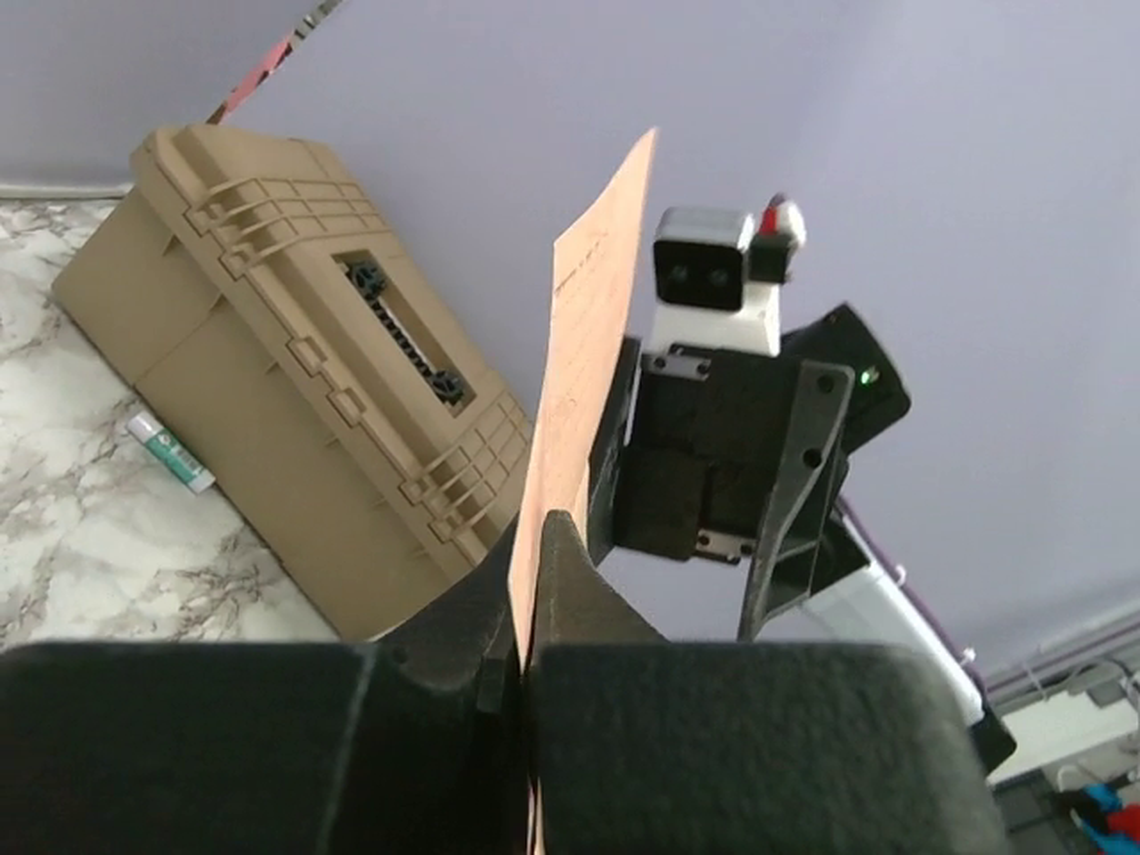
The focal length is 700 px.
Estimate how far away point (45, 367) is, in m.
0.549
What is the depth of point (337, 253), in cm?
58.6
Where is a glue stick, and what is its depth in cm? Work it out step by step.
Location: (145, 426)
Edges: (134, 416), (205, 488)
Span in the image = sqrt((205 - 134)^2 + (488 - 416)^2) = 101 px
Physical span ≈ 8.3 cm
Depth = focal length * physical span / span in the image = 700 * 8.3 / 101 = 57.5 cm
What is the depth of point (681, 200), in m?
0.714
